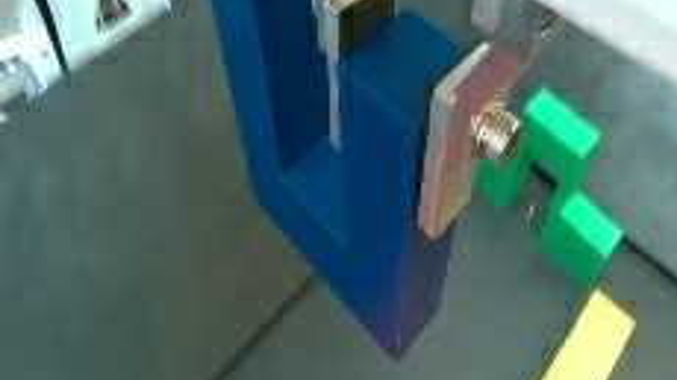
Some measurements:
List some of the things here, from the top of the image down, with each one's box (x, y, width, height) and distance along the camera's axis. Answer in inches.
- green block: [521, 88, 79, 101]; 15.5 in
- green block: [539, 191, 85, 95]; 16.6 in

